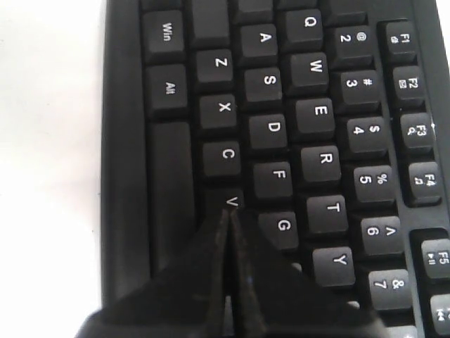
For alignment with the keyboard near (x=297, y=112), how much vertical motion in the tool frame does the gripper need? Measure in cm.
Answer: 4.1 cm up
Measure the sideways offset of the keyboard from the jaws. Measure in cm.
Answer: 2.8 cm to the right
